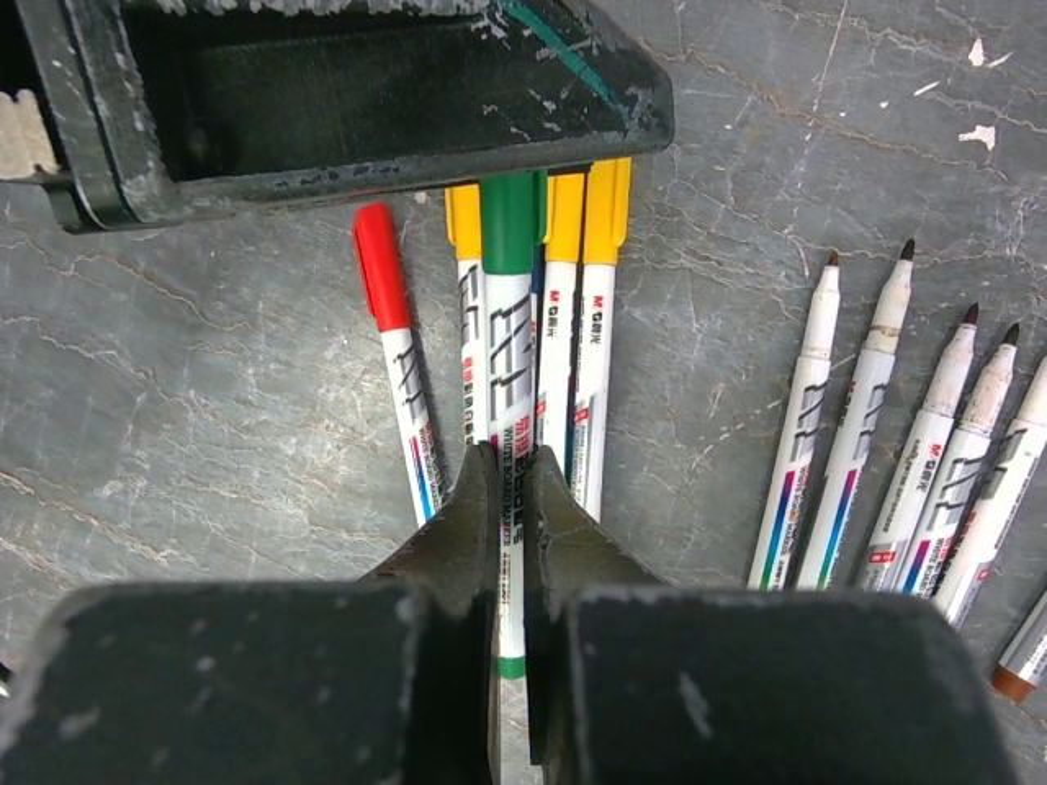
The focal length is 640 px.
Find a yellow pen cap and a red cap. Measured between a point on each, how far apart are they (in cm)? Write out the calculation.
Yellow pen cap: pixel (565, 187), depth ~ 19.9 cm
Red cap: pixel (372, 228), depth ~ 20.7 cm
Difference in the image plane ~ 6.3 cm
Depth difference = 20.7 - 19.9 = 0.8 cm
Distance = sqrt(difference in the image plane**2 + depth difference**2) = sqrt(6.3**2 + 0.8**2) = 6.4 cm
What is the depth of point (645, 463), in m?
0.21
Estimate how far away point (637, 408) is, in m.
0.21
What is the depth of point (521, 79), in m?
0.10
